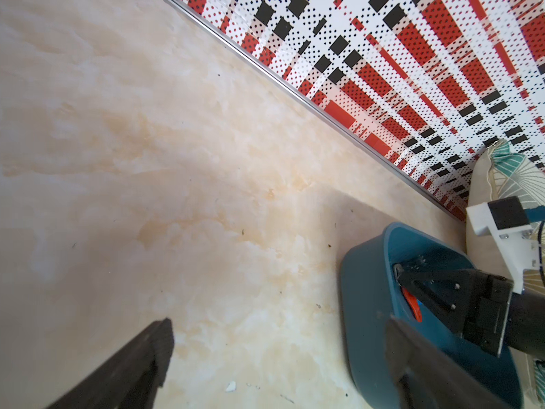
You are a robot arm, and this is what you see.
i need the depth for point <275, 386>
172 millimeters
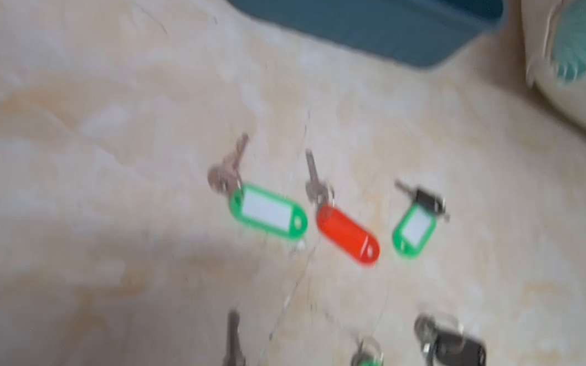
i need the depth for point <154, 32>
232 millimeters
